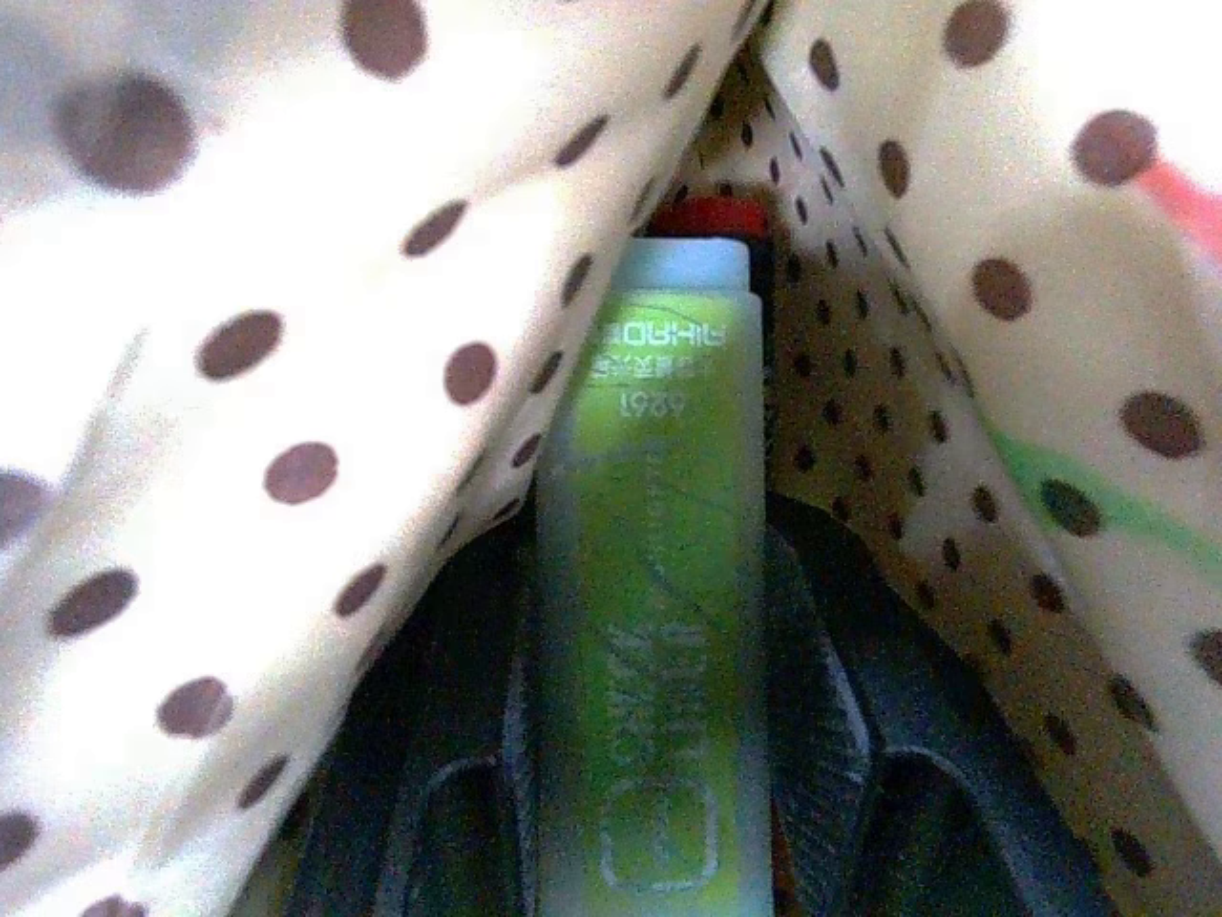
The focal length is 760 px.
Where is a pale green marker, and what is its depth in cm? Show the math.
Position in the image: (652, 472)
Endpoints: (547, 603), (757, 603)
Apparent size = 757 - 547 = 210 px
Real size ≈ 2.2 cm
Distance from the camera = focal length × real size / apparent size = 760 × 2.2 / 210 = 8.0 cm
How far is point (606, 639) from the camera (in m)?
0.079
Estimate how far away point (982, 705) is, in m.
0.062
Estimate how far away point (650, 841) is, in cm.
7.6
